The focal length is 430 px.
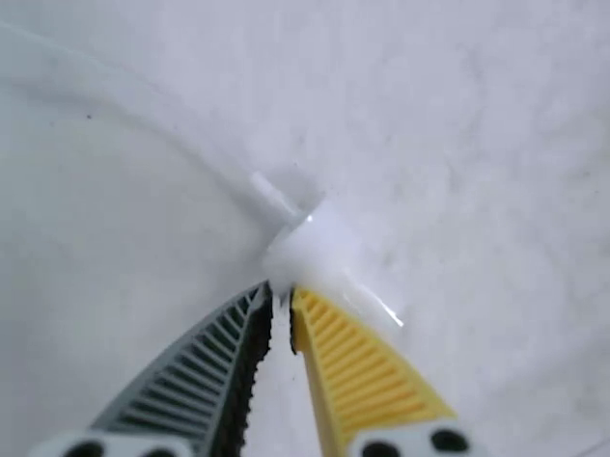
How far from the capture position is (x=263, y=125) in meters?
0.134

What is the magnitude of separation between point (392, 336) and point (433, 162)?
56 mm

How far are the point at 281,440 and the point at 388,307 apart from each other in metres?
0.061

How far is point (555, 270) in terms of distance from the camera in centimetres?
13.0

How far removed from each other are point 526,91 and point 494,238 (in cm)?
4.3

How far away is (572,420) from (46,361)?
17.9 cm

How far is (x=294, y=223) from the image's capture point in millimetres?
136

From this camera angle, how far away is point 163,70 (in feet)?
0.442

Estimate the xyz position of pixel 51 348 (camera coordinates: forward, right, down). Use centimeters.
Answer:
(15.6, -9.0, 4.3)

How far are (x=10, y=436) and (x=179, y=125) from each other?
0.445 ft

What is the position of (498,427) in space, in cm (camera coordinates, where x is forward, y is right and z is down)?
(14.1, 6.2, 6.4)

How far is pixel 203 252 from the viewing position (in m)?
0.143

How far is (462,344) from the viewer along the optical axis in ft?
0.451

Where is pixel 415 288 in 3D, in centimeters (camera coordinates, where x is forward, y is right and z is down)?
(13.6, 3.5, 1.9)

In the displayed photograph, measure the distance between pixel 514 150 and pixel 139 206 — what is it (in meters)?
0.117

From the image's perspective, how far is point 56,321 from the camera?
0.506 ft

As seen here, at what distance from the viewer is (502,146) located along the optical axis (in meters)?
0.126

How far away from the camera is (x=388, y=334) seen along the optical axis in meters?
0.139
